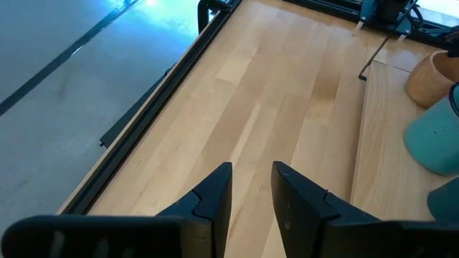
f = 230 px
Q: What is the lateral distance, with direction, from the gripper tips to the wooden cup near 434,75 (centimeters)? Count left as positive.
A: -31.5
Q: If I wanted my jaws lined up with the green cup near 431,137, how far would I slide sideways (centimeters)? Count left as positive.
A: -26.2
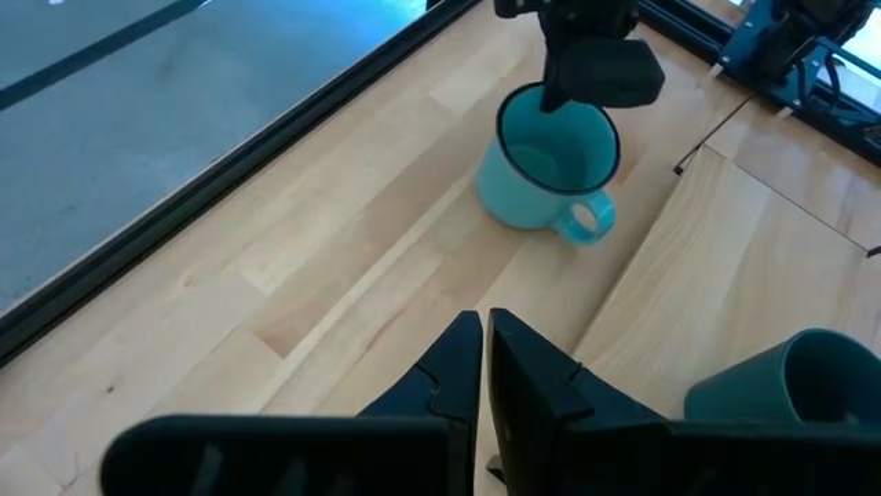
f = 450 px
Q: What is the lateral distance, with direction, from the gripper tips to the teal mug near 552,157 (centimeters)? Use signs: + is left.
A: -9.5
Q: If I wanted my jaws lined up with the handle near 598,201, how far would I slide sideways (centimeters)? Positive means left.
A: -12.1
